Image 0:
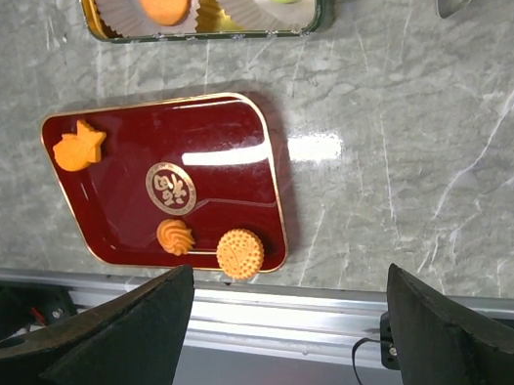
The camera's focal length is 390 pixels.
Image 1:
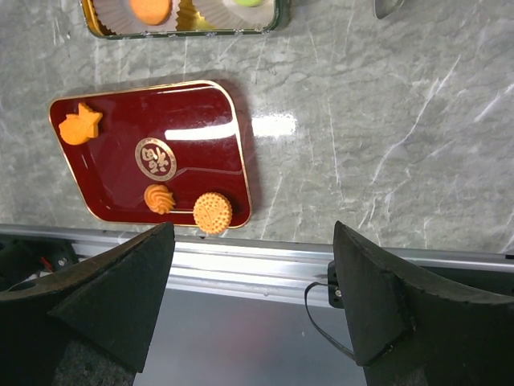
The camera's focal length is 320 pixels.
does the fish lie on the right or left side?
Left.

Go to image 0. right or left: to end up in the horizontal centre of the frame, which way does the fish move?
Right.

